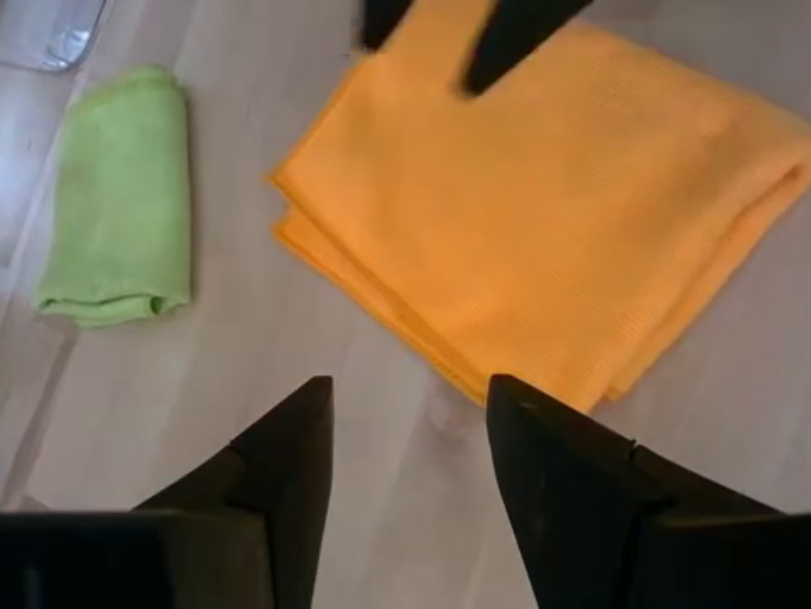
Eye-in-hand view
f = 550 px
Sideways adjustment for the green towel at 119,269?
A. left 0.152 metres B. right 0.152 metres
A
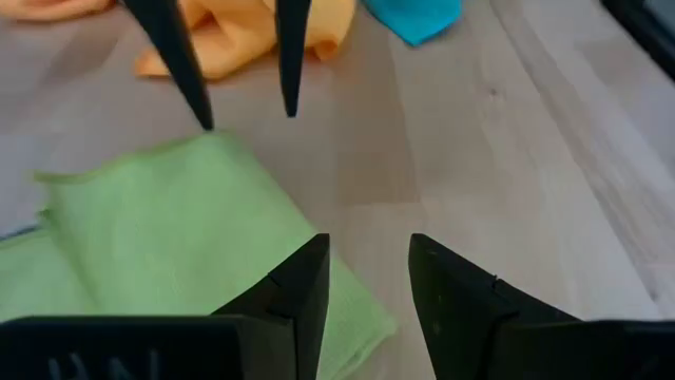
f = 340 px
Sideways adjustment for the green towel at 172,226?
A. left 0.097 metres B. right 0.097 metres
A
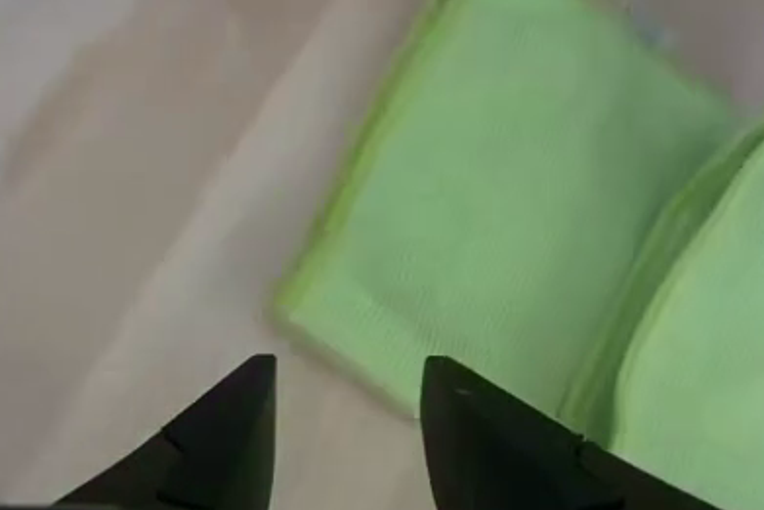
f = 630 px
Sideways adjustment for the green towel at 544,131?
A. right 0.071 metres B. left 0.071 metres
A
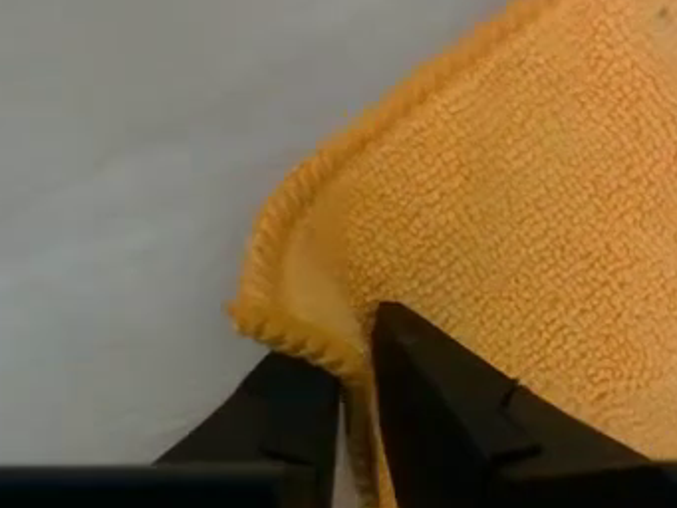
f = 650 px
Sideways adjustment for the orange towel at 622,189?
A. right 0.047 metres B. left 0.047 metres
A
